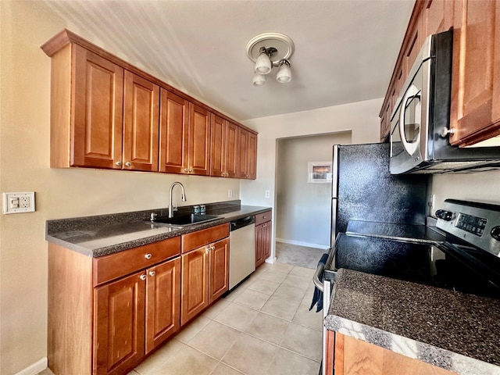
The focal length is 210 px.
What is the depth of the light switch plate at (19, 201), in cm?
126.4
